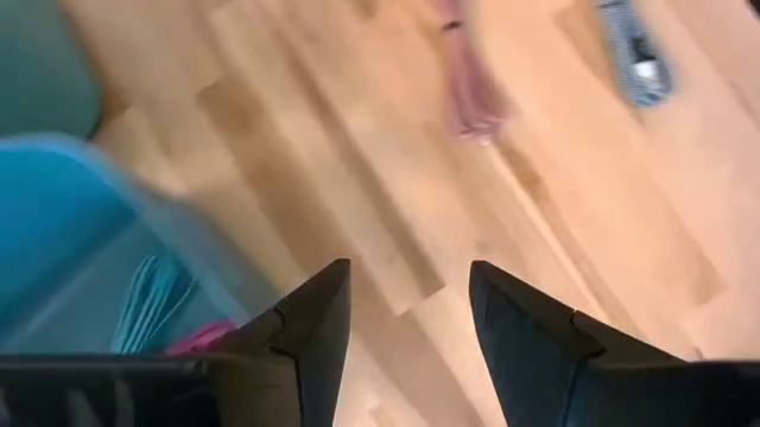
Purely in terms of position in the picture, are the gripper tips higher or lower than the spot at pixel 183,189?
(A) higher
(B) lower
B
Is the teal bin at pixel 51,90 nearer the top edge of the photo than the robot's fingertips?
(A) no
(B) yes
B
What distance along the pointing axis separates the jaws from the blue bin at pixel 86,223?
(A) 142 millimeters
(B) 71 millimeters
A
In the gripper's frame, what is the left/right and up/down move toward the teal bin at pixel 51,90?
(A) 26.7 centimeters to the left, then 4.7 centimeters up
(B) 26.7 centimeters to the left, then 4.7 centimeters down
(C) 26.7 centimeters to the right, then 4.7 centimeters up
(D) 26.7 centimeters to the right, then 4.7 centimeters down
A
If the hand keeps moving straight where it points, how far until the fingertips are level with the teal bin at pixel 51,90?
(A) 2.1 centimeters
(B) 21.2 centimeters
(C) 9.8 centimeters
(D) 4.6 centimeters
B
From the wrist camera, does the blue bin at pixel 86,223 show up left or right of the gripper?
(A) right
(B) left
B
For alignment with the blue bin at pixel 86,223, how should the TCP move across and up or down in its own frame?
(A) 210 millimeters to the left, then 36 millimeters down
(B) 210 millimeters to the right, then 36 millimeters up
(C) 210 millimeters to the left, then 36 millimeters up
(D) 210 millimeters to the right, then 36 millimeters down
A
